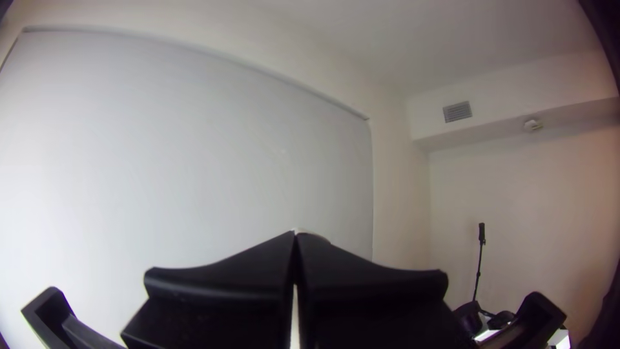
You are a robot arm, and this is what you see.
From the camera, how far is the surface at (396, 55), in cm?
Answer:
Looks like 114.1 cm.
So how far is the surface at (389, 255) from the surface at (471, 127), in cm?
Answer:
They're about 109.7 cm apart.
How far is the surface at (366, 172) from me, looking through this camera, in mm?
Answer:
1113 mm or so.
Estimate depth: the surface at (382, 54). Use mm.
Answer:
The depth is 1156 mm.
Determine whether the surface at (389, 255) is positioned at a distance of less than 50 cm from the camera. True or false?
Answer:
False
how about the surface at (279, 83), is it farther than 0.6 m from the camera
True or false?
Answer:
True
